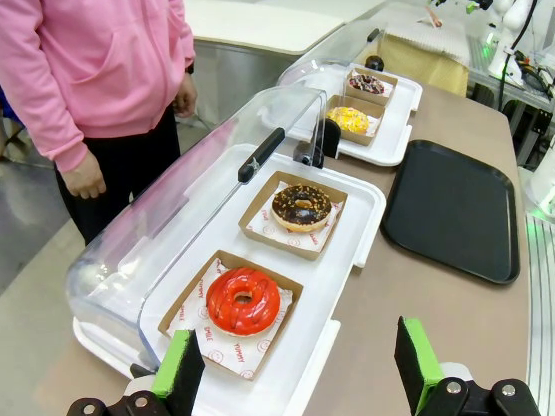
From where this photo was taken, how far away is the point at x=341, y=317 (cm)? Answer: 46.4 cm
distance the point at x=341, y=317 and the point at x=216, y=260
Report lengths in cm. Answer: 18.8 cm
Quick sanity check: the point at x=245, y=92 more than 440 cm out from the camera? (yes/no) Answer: no
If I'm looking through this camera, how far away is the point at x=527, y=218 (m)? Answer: 0.821 m
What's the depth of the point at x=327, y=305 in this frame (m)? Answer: 0.469 m
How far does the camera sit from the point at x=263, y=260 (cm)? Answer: 51.8 cm
